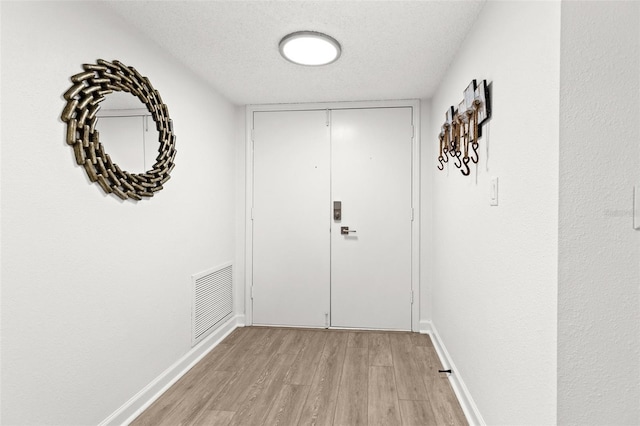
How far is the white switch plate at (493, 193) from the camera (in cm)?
176.4
